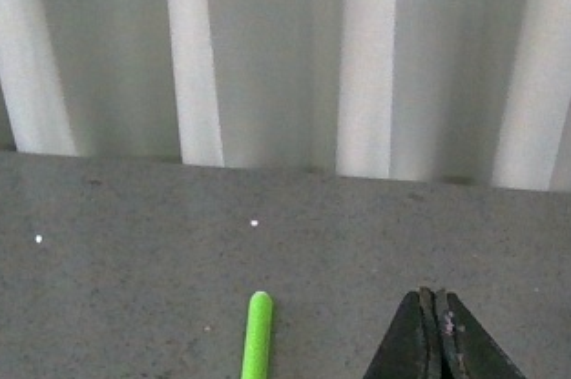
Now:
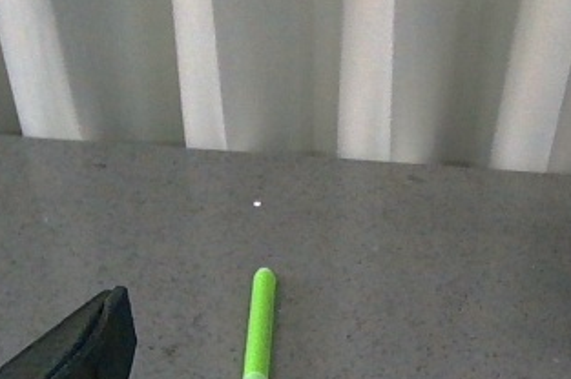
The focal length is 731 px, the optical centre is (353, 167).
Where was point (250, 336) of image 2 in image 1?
[246, 363]
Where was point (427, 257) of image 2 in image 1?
[428, 280]
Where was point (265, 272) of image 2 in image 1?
[262, 295]
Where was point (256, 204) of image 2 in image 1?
[253, 224]
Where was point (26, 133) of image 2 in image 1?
[20, 149]
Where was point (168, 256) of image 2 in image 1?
[163, 277]
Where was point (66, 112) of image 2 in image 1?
[61, 126]
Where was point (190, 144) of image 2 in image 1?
[187, 161]
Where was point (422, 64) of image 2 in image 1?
[423, 81]
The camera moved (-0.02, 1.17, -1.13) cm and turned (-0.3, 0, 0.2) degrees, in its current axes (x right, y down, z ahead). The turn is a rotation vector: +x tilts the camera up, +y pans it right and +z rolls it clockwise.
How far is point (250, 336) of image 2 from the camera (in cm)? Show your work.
In image 1: (246, 363)
Lens distortion: small
With the camera's turn undone = (246, 363) rotated by (0.3, 0, -0.2) degrees = (247, 359)
Shift in y = 359 − 336 = 23 px
Pixels from centre = 359 − 167 = 192 px
Depth = (focal length × move down − pixels from centre × move ahead) / shift = (731 × 1.17 − 192 × (-1.13)) / 23 = (855.27 − (-216.96)) / 23 = 1072.23 / 23 = 46.6 cm
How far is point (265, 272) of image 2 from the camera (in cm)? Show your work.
In image 1: (262, 295)
Lens distortion: small
With the camera's turn undone = (262, 295) rotated by (0.3, 0, -0.2) degrees = (263, 291)
Shift in y = 291 − 272 = 19 px
Pixels from centre = 291 − 167 = 124 px
Depth = (focal length × move down − pixels from centre × move ahead) / shift = (731 × 1.17 − 124 × (-1.13)) / 19 = (855.27 − (-140.12)) / 19 = 995.39 / 19 = 52.4 cm
